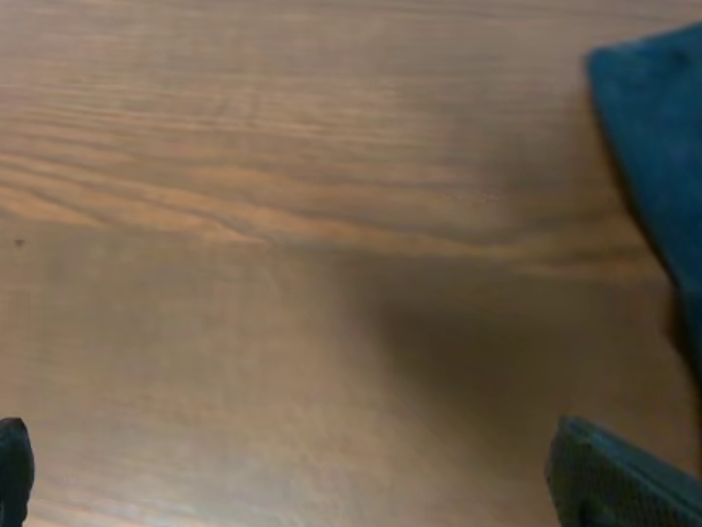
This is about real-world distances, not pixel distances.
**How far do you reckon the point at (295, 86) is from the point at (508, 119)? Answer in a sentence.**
I'd say 138 mm.

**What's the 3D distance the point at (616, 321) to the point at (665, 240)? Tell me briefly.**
Straight line: 48 mm.

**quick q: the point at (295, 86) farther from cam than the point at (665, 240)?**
Yes.

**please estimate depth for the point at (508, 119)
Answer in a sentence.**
I'd say 342 mm.

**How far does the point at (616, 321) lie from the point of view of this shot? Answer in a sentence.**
I'd say 291 mm.

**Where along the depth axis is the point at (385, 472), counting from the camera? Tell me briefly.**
Looks like 259 mm.

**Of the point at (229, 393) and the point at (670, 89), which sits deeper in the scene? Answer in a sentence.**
That would be the point at (670, 89).

